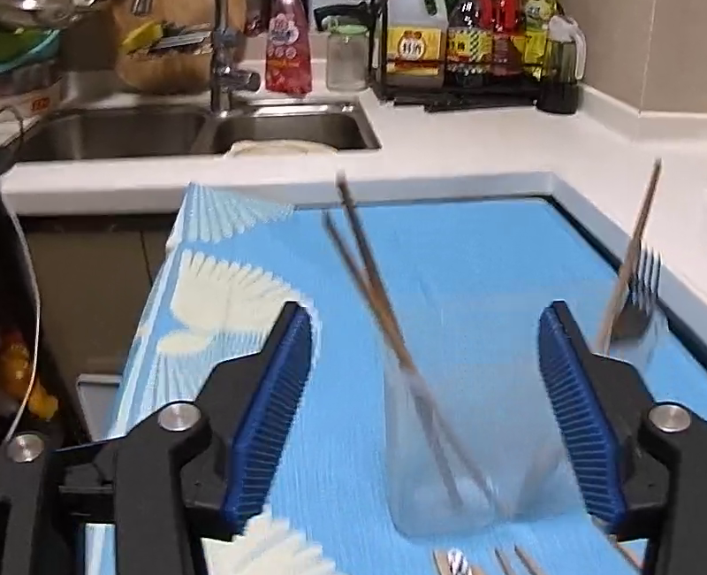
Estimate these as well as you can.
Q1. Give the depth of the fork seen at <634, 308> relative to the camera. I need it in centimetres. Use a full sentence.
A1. Relative to the camera, the fork seen at <634, 308> sits at a depth of 27.7 centimetres.

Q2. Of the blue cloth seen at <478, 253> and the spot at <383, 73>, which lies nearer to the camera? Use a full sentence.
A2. Weighing the blue cloth seen at <478, 253> against the spot at <383, 73> for camera distance, the nearer is the blue cloth seen at <478, 253>.

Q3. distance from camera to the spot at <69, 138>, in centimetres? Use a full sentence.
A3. Seen from the camera, the spot at <69, 138> lies at a depth of 103.0 centimetres.

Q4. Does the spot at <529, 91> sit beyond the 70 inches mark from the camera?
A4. No.

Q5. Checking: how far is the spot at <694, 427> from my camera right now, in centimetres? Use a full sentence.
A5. The spot at <694, 427> appears at a camera distance of 7.0 centimetres.

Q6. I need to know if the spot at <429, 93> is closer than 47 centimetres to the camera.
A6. No.

